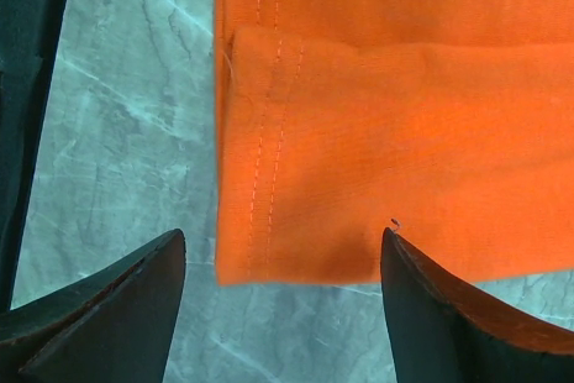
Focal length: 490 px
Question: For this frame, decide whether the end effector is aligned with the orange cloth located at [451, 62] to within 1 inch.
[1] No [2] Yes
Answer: 1

